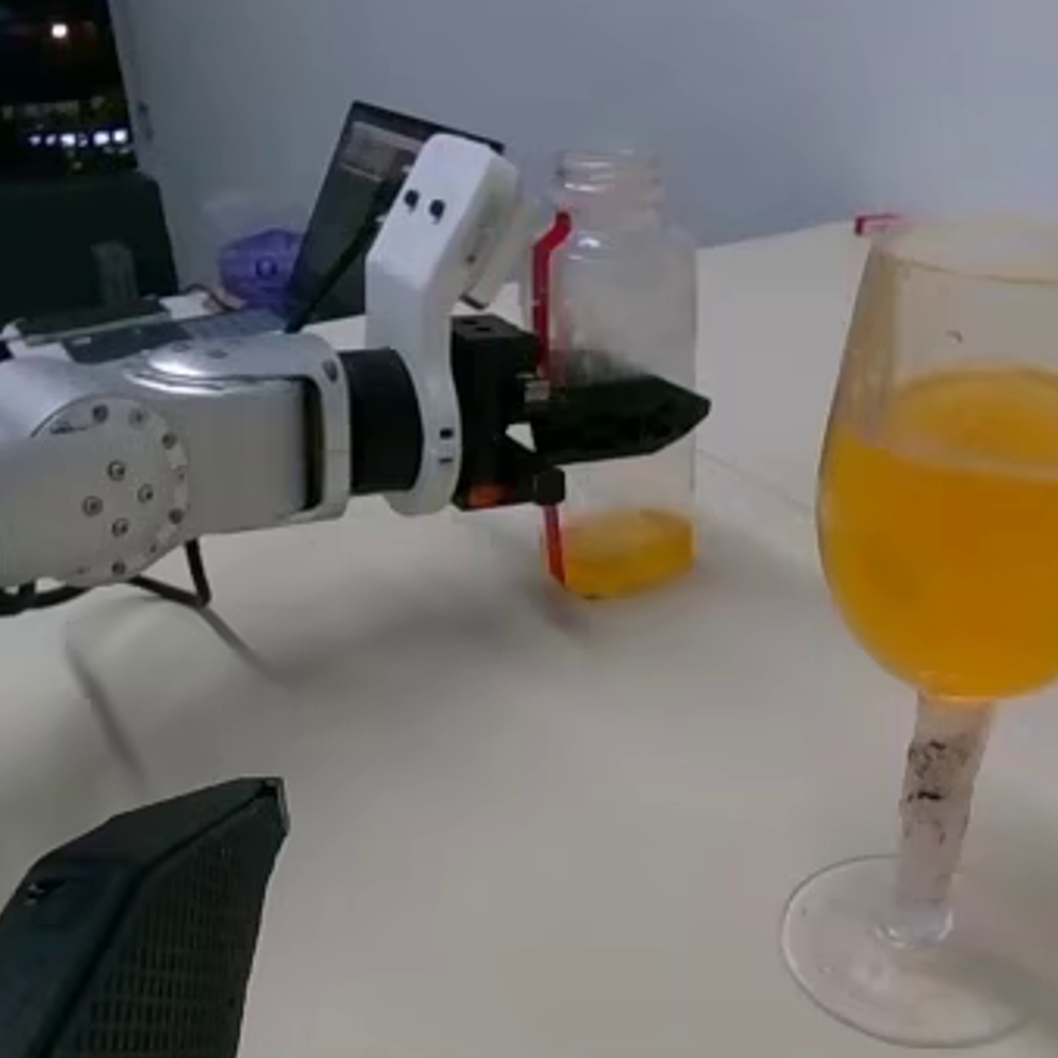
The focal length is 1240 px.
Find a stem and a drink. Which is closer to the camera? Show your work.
Stem: at (947, 747), depth ~ 26.3 cm
Drink: at (997, 519), depth ~ 21.6 cm
Depths: 21.6 < 26.3
Closer: drink
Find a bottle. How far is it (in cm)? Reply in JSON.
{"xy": [622, 291], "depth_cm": 41.2}
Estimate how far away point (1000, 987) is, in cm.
29.9
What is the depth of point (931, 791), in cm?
27.0
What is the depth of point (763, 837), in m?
0.35
